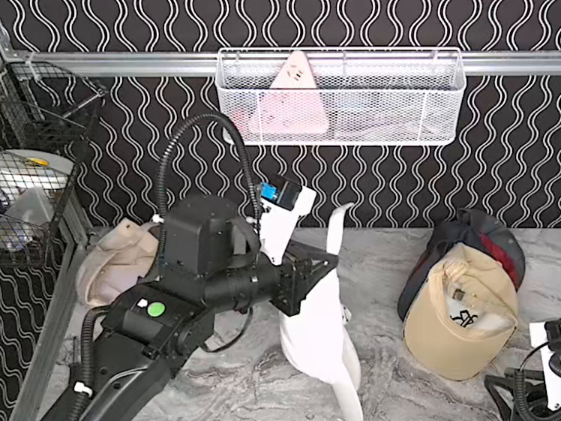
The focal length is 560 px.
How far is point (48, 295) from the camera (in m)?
1.151
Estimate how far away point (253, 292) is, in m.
0.602
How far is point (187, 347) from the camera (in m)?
0.522
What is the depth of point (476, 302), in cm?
100.5
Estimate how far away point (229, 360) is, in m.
1.026
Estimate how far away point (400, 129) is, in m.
0.915
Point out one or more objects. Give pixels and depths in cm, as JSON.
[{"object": "black wire basket", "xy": [10, 169], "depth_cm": 81.1}, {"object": "aluminium back crossbar", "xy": [19, 62], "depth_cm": 92.9}, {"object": "pink triangle card", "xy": [277, 112], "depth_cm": 89.3}]
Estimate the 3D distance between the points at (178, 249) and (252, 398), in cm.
50.7
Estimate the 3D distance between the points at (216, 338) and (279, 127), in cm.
40.4
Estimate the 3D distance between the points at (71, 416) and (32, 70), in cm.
72.8
